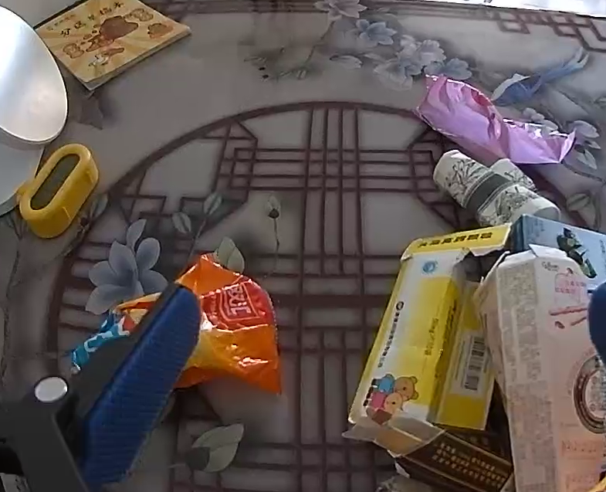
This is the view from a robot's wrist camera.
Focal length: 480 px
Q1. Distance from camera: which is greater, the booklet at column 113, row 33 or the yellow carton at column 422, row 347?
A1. the booklet

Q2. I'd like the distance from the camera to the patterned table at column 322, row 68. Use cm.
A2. 48.4 centimetres

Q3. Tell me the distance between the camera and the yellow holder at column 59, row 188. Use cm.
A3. 36.1 centimetres

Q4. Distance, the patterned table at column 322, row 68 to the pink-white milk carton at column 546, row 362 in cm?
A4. 39.2 centimetres

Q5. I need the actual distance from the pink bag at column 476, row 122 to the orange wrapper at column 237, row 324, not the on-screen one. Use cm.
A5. 26.1 centimetres

